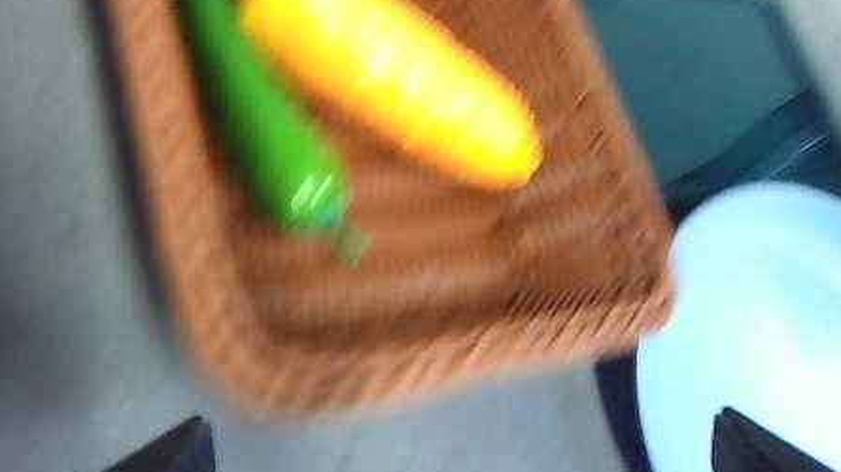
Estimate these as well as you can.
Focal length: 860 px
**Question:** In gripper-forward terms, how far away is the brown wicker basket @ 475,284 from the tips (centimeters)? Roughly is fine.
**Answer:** The brown wicker basket @ 475,284: 23cm.

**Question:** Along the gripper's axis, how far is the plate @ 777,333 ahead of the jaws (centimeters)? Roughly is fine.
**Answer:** Close to 30cm.

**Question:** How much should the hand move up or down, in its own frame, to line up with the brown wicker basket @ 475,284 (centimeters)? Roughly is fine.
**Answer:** The gripper should go 8cm down.

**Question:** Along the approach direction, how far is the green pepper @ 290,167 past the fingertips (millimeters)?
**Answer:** I'd say 182mm.

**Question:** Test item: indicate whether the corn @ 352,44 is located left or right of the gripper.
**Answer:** Left for the corn @ 352,44.

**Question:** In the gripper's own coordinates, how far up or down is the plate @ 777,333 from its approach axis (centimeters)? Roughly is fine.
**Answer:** Go 14cm down.

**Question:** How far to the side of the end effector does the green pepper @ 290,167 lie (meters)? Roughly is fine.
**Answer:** 0.06m left, approximately.

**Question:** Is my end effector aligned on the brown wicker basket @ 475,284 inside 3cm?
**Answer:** No

